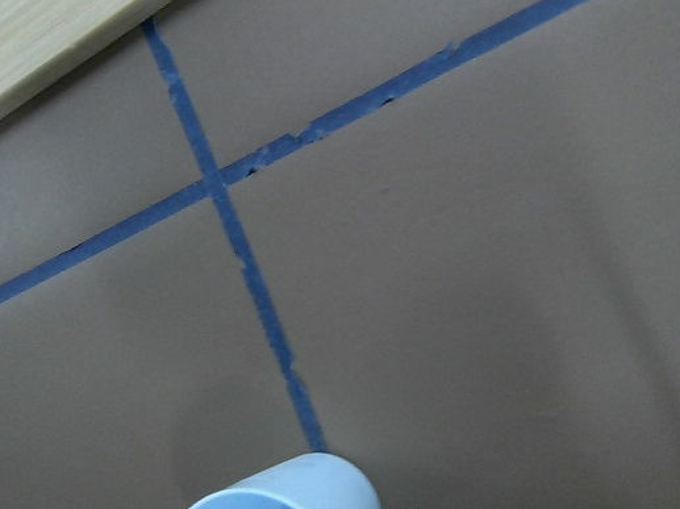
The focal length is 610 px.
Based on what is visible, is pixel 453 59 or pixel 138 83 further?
pixel 138 83

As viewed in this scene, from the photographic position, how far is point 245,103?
31.0 centimetres

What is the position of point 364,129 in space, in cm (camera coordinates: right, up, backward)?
(1.2, 5.9, -29.2)

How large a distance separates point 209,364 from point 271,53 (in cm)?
16.2

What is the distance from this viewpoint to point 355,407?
0.290 metres

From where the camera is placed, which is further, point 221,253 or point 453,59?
point 221,253

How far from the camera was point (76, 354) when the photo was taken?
0.336 meters

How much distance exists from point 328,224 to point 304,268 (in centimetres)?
2.5

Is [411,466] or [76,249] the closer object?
[411,466]

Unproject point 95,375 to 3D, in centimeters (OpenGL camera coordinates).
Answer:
(-13.6, -6.7, -33.2)

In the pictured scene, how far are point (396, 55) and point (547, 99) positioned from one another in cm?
7.2

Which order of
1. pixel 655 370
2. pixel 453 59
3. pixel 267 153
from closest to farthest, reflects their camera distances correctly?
pixel 655 370 → pixel 453 59 → pixel 267 153

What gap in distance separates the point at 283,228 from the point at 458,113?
9.9cm

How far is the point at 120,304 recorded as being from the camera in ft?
1.079

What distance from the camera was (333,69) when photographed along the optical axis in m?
0.297

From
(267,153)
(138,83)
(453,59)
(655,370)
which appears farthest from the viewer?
(138,83)

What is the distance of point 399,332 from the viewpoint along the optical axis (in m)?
0.285

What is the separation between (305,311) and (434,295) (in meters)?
0.064

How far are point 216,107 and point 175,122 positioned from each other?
25 mm

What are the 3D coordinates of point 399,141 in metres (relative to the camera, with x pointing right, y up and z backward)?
(0.028, 0.053, -0.287)

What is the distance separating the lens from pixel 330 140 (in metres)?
0.297

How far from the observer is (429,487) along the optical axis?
279 millimetres

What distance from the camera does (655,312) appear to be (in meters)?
0.255
